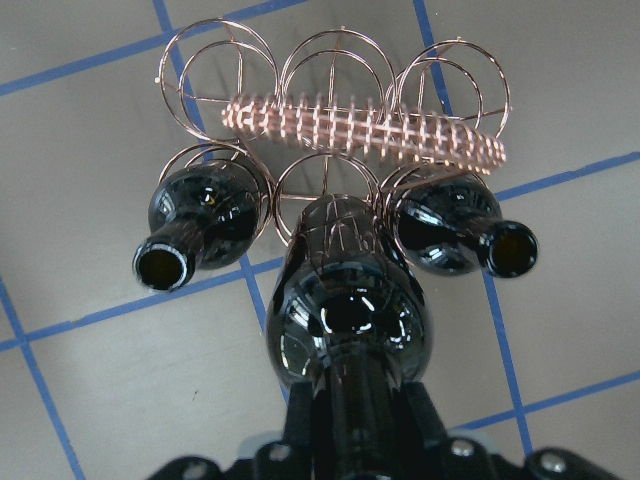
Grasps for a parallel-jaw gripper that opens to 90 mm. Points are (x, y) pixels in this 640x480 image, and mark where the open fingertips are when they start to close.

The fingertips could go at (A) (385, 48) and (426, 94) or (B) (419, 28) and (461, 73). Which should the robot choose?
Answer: A

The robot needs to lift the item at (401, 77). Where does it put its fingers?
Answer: [[399, 57], [421, 88]]

